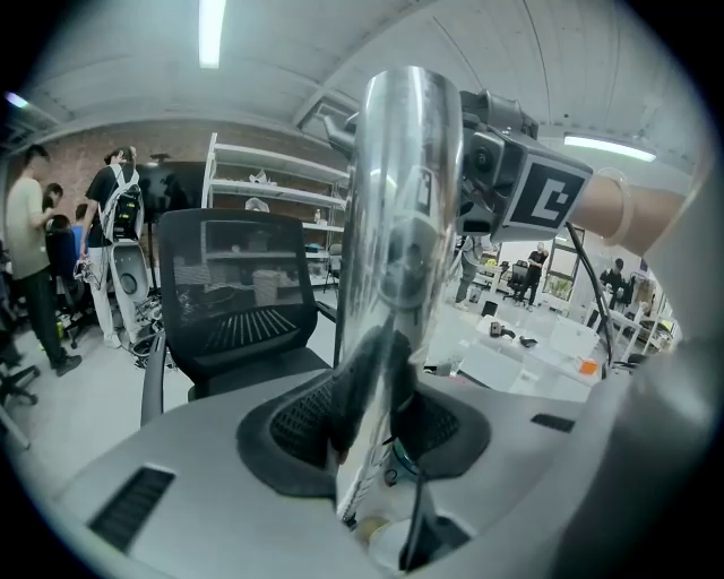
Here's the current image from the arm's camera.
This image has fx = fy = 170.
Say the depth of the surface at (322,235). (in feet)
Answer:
10.3 feet
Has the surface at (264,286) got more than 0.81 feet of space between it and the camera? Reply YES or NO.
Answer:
YES
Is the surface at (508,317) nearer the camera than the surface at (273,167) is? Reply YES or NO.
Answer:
NO
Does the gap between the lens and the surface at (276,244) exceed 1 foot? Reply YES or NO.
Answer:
YES
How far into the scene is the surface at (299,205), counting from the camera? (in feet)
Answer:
9.0 feet
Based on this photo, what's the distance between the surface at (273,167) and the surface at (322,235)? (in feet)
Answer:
4.8 feet
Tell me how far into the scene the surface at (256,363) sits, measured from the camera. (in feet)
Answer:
1.8 feet
